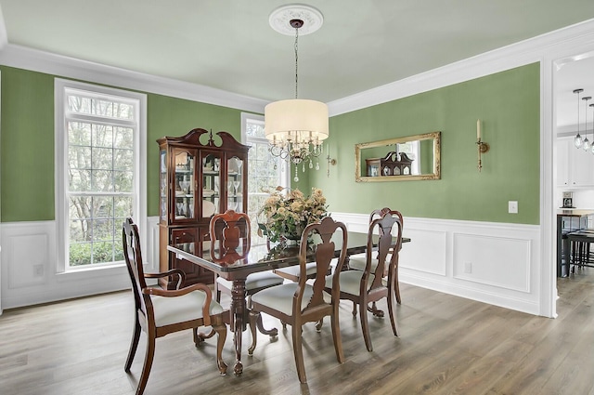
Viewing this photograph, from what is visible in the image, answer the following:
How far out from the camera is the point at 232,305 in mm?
2363

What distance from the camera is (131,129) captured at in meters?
4.43

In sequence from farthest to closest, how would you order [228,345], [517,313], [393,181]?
[393,181]
[517,313]
[228,345]

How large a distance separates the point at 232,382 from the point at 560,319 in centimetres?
309

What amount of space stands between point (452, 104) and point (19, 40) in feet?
15.1

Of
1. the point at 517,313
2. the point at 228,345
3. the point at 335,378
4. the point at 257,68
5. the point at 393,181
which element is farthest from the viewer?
the point at 393,181

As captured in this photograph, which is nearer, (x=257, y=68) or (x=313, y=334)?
(x=313, y=334)

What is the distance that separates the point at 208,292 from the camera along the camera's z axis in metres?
2.23

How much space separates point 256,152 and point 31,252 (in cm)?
322

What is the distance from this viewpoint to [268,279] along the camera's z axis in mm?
3008

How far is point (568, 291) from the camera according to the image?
13.9 ft

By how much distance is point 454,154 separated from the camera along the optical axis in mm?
4137

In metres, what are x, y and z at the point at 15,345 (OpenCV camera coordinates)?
(-2.20, 1.15, 2.72)

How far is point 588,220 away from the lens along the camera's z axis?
6992 millimetres

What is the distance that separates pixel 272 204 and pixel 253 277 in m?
0.67

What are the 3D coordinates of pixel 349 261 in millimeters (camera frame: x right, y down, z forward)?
(559, 682, 3711)

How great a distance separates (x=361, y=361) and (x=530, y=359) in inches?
48.4

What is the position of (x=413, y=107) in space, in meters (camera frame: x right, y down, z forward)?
(1.52, -1.17, 4.53)

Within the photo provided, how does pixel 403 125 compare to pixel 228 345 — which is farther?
pixel 403 125

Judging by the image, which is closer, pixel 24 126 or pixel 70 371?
pixel 70 371

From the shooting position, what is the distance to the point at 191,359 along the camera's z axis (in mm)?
2504

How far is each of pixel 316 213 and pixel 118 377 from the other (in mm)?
1762

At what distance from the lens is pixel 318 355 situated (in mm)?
2551
